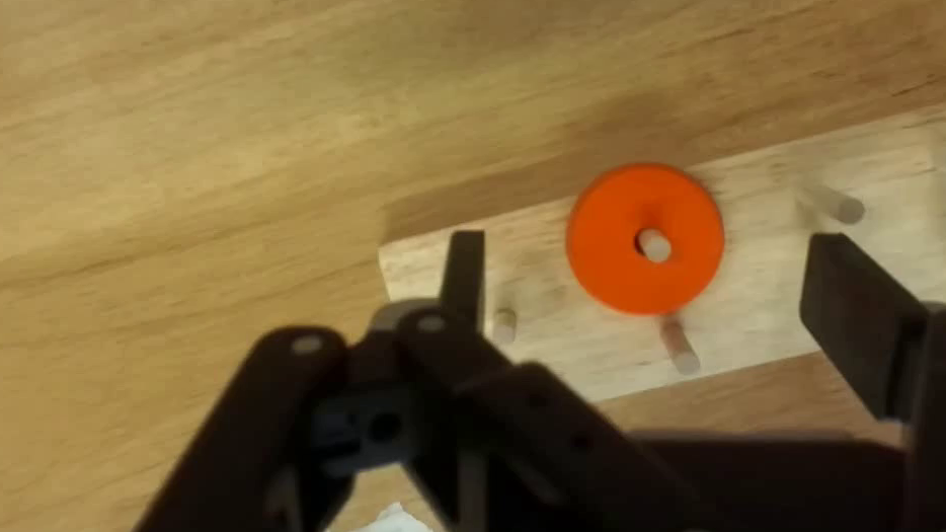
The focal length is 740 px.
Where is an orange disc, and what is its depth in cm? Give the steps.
Position in the image: (642, 198)
Edges: (566, 239), (723, 239)
Span in the image = 723 - 566 = 157 px
Actual span ≈ 3.8 cm
Depth = focal length * actual span / span in the image = 740 * 3.8 / 157 = 17.9 cm
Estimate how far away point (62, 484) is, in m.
0.215
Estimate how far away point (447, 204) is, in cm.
19.7
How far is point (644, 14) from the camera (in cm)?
18.7
